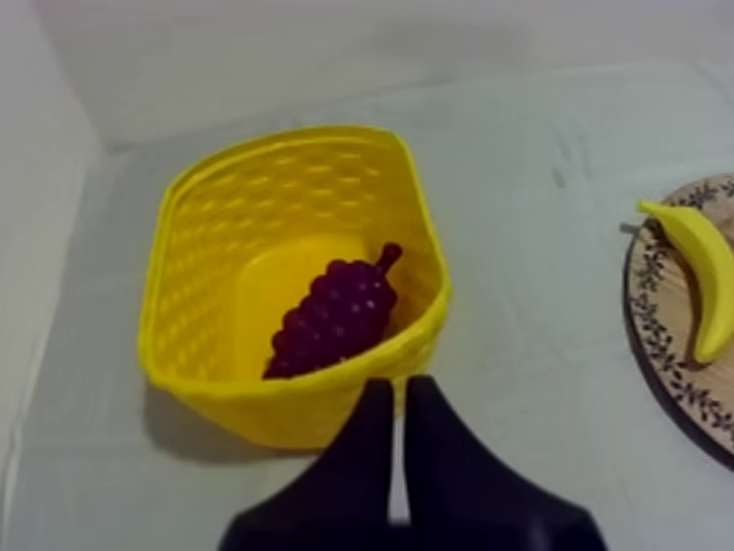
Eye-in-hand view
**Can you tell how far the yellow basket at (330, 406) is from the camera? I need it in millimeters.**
314 millimeters

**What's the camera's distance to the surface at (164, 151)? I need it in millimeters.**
663 millimeters

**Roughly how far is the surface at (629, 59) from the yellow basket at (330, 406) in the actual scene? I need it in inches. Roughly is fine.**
23 inches

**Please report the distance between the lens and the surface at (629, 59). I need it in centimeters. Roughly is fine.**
64 centimeters

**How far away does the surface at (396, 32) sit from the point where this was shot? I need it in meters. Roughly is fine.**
0.61 meters

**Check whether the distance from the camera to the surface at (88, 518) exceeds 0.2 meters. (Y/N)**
Y

